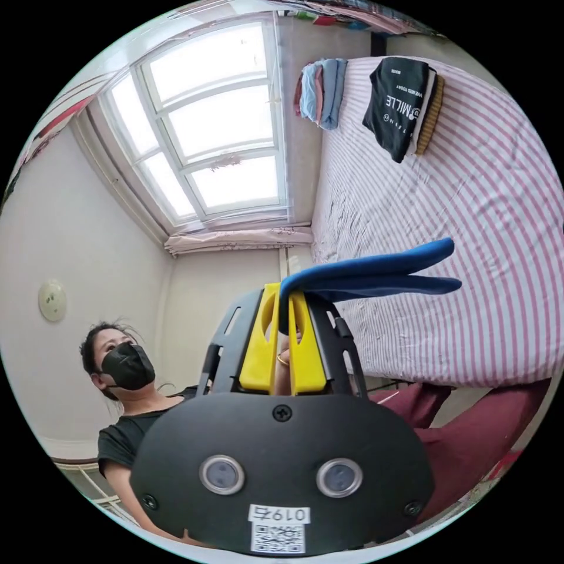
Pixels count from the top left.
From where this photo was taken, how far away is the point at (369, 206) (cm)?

87.1cm

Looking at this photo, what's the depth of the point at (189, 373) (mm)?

2182mm

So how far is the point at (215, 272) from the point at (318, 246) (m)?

1.857m

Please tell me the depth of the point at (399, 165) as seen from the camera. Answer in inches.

20.0in

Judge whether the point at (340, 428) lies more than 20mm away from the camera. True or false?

true

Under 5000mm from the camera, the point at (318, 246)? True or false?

true

